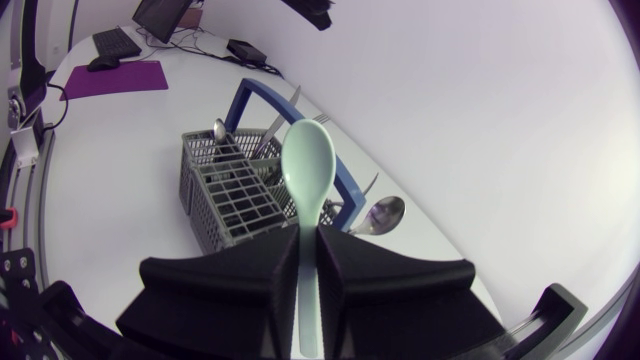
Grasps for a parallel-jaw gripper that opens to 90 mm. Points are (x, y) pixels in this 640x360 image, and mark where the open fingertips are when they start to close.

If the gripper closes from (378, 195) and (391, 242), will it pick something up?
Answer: Yes

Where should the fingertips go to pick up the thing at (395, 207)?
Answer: [[359, 203], [405, 231]]

